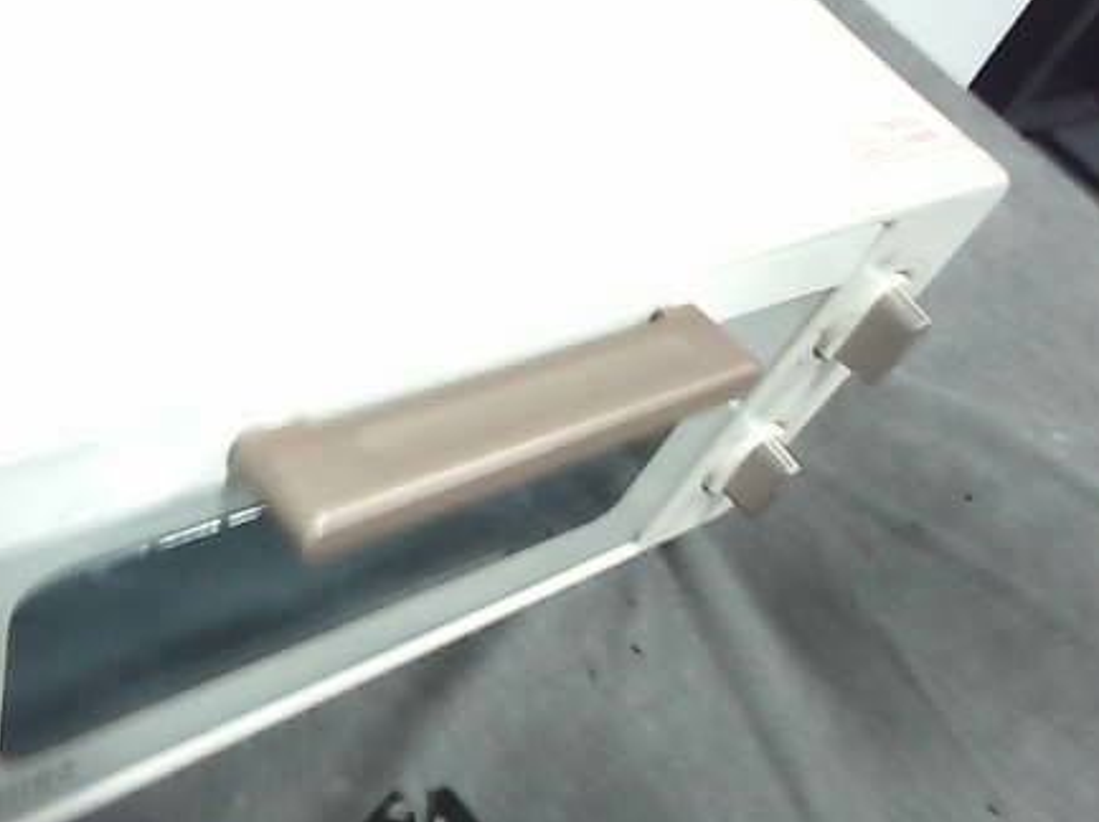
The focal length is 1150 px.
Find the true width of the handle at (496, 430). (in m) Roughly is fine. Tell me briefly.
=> 0.03 m wide.
